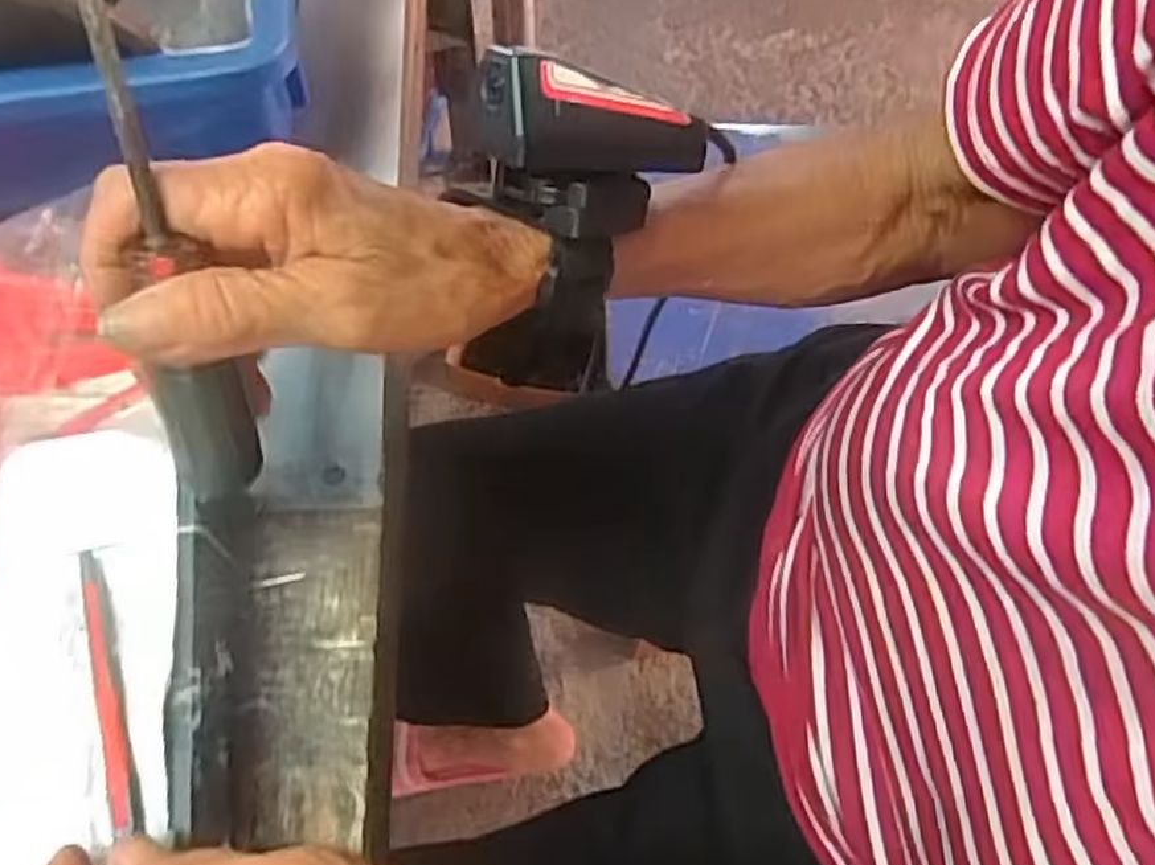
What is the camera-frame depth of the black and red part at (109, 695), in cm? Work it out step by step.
Edge pixels: (92, 554), (129, 836)
Real size across the view ≈ 8.0 cm
Apparent size = √((129 - 92)² + (836 - 554)²) = 284 px
Focal length ≈ 960 px
Depth = focal length · real size / apparent size = 960 · 8.0 / 284 = 27.0 cm
